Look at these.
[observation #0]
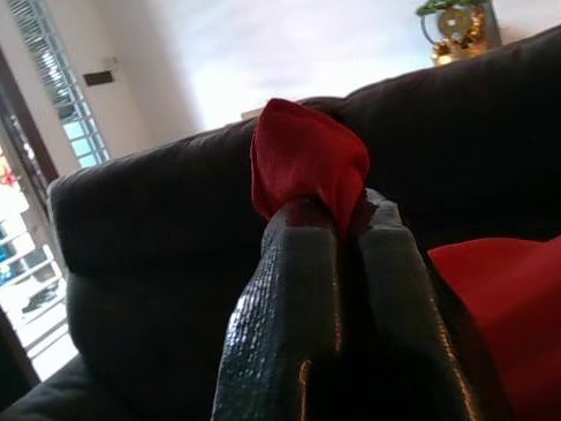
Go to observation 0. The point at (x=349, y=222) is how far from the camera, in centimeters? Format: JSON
{"value_cm": 7.8}

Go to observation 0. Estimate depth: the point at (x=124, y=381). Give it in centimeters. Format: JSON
{"value_cm": 89.1}

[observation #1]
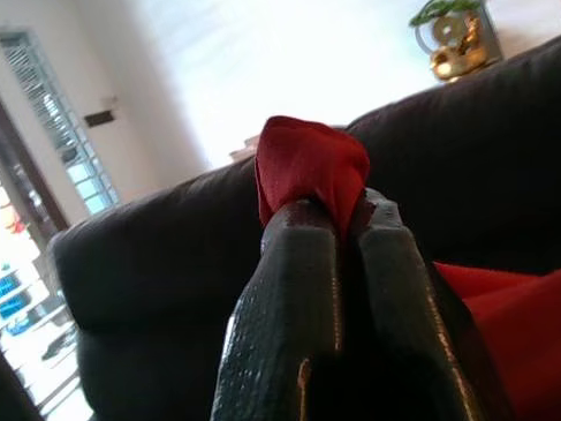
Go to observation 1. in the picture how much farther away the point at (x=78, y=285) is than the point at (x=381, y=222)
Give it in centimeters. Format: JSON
{"value_cm": 82.1}

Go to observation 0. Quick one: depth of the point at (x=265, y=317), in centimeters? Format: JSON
{"value_cm": 6.0}

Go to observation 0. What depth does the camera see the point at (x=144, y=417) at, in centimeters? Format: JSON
{"value_cm": 87.6}

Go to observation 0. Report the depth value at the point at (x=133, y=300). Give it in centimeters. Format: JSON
{"value_cm": 88.0}

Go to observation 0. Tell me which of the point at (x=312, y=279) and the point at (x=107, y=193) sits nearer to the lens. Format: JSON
{"value": "point at (x=312, y=279)"}

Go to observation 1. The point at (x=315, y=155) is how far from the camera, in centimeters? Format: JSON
{"value_cm": 9.0}

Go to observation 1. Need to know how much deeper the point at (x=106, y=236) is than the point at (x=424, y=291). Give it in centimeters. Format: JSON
{"value_cm": 80.1}

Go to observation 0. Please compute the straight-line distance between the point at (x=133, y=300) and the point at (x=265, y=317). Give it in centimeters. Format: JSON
{"value_cm": 87.6}

